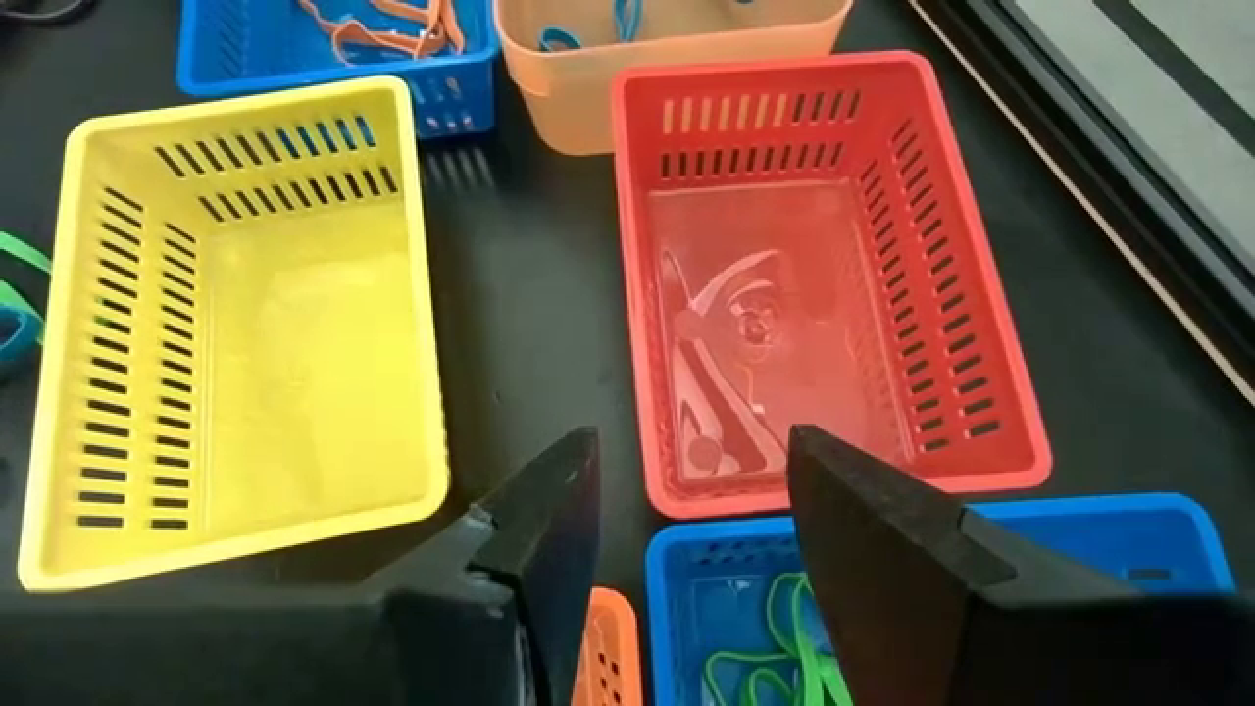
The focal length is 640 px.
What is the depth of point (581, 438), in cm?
10.0
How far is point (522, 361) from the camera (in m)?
0.247
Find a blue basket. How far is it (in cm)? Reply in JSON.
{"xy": [255, 46], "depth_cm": 26.3}
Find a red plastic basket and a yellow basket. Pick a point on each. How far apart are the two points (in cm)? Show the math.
Red plastic basket: at (816, 304), depth: about 25.1 cm
Yellow basket: at (242, 420), depth: about 23.4 cm
Offset in the image plane: about 22.1 cm
Depth offset = 25.1 - 23.4 = 1.7 cm
Distance = sqrt(offset in the image plane^2 + depth offset^2) = sqrt(22.1^2 + 1.7^2) = 22.2 cm
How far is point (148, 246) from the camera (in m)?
0.227
